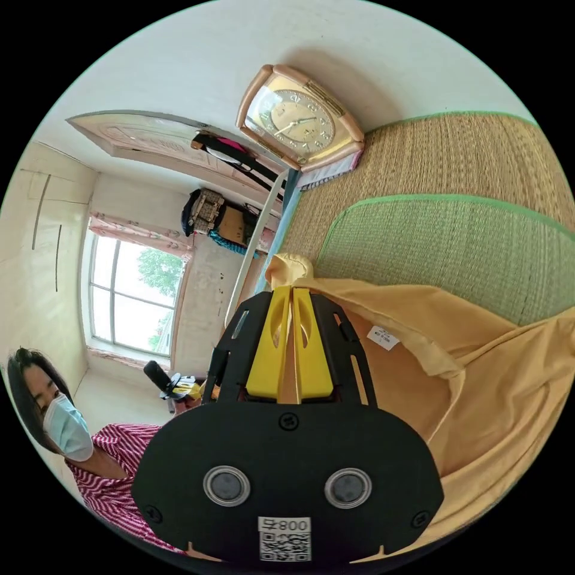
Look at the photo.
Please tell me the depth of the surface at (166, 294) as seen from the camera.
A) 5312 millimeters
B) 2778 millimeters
B
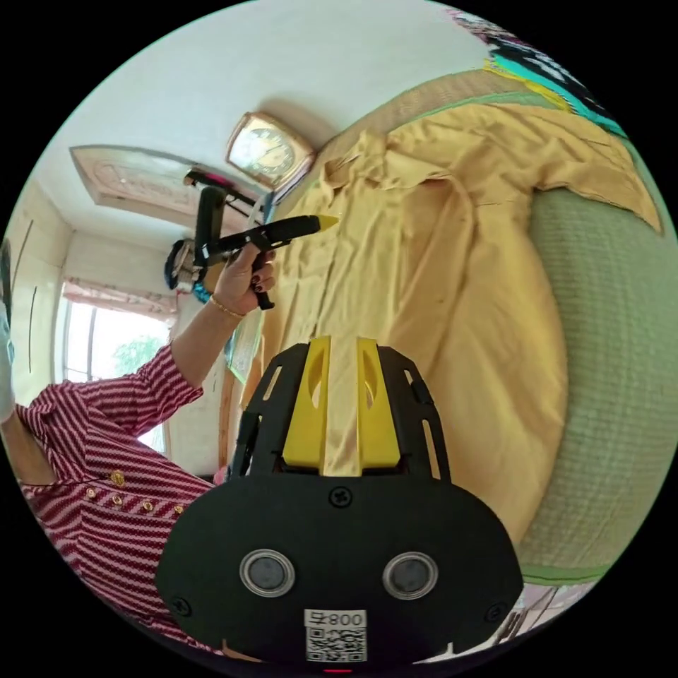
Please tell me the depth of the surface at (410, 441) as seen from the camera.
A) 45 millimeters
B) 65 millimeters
B
